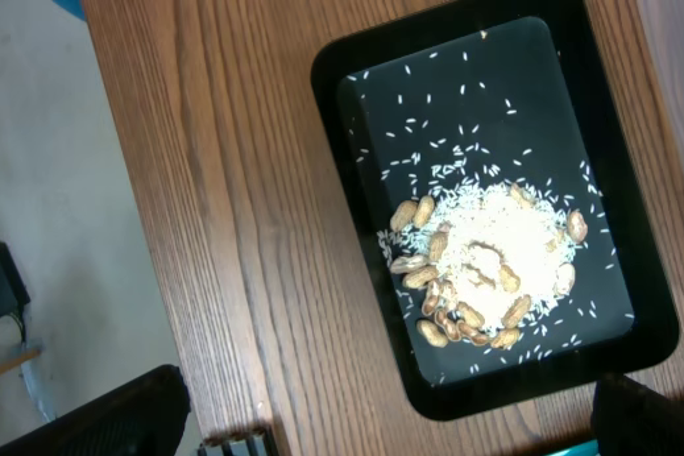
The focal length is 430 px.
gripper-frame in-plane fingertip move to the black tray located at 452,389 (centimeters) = right by 4.7, then down by 17.6
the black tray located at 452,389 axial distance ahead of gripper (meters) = 0.172
